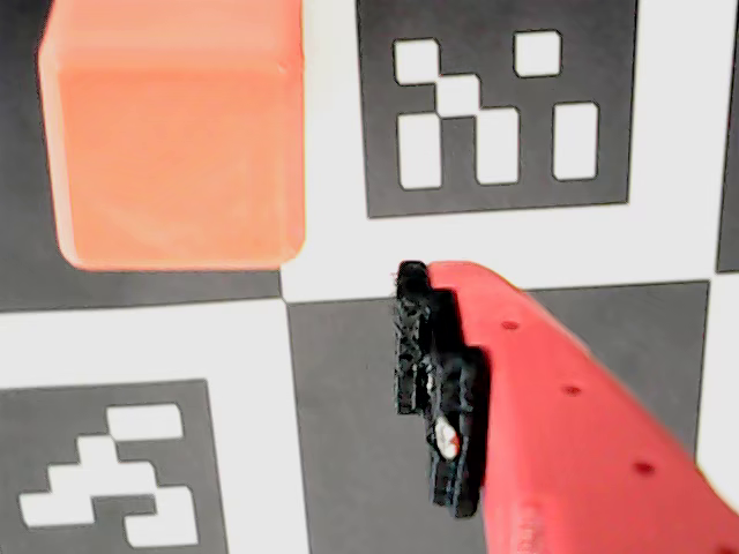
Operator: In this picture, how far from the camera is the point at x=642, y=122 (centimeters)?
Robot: Its depth is about 7.9 centimeters.
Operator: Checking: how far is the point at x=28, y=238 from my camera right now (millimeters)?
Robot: I'd estimate 80 millimeters.
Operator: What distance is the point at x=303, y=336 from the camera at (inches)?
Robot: I'd say 3.4 inches.
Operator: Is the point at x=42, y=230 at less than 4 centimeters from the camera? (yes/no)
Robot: no
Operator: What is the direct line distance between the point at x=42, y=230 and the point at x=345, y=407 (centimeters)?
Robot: Roughly 4.0 centimeters in a straight line.
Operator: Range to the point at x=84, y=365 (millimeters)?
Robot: Roughly 87 millimeters.
